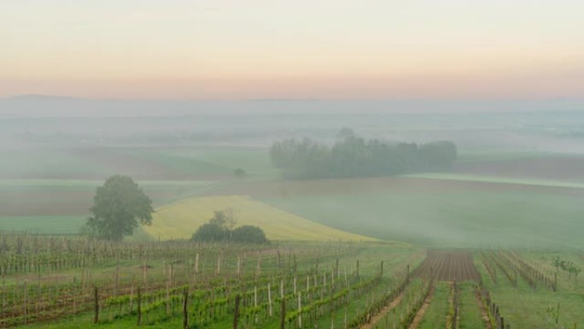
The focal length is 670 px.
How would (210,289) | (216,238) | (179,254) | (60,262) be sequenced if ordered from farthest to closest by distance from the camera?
(216,238), (179,254), (60,262), (210,289)

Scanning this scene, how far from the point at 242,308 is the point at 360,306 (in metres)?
7.60

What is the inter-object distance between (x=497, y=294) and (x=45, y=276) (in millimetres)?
29639

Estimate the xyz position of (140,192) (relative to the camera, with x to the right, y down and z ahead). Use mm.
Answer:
(-17351, 3226, 76438)

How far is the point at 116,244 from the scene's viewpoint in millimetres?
63656

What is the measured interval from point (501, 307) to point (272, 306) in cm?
1429

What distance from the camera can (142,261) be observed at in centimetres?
5369

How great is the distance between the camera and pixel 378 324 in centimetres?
3200

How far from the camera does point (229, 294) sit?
3522cm

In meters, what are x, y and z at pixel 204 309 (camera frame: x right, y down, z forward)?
(-4.14, 6.86, 31.56)

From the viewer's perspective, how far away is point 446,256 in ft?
231

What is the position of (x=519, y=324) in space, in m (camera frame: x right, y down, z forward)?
(11.69, 8.21, 34.31)

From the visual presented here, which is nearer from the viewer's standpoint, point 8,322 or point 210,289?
point 8,322

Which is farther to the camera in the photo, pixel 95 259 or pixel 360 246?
pixel 360 246

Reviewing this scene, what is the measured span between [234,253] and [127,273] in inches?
686

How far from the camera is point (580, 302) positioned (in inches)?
1657

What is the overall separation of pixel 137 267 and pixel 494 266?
31806 mm

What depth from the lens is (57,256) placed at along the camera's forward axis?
49.7 metres

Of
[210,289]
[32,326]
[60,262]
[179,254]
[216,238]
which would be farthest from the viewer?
[216,238]

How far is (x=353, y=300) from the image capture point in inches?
1572

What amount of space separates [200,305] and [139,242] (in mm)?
38544

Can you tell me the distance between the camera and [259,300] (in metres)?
37.0

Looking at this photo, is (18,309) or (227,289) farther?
(227,289)
